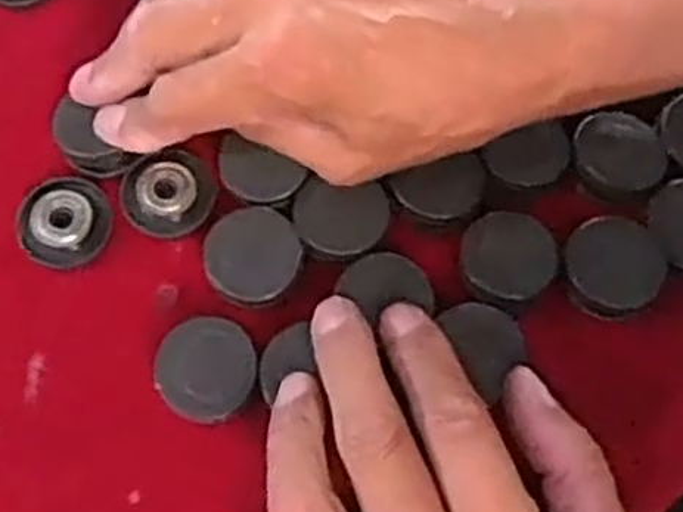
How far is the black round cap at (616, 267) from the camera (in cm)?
33.9
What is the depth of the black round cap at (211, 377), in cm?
32.1
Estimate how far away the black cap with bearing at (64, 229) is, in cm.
34.6
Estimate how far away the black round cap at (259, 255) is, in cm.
33.8
